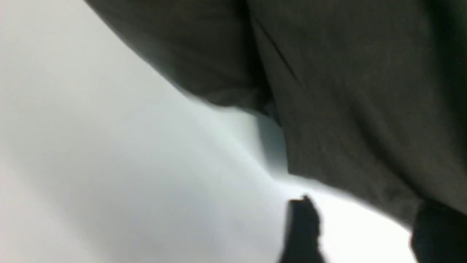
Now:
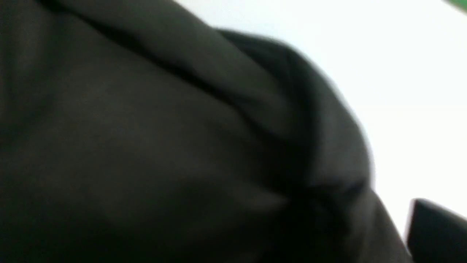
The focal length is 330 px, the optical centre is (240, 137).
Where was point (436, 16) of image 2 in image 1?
out of view
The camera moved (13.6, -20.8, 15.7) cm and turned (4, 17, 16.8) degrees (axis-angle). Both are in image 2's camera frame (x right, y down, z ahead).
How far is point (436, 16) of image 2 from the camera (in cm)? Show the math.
In image 1: out of view, so can't triangulate
Depth by eye ≈ 23.3 cm
